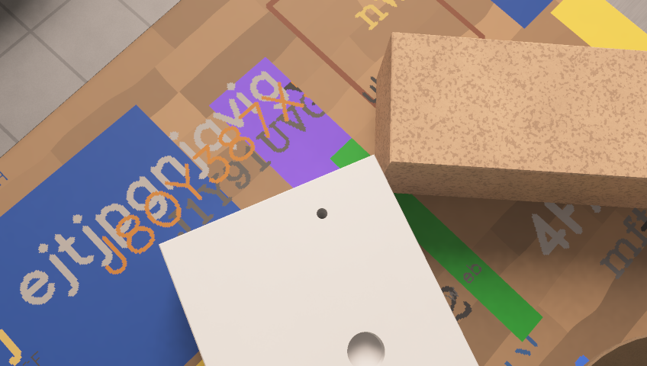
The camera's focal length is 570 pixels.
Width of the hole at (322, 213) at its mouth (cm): 0.5
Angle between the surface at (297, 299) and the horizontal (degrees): 0
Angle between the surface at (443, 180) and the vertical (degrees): 0
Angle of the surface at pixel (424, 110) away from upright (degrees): 90
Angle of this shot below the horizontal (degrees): 74
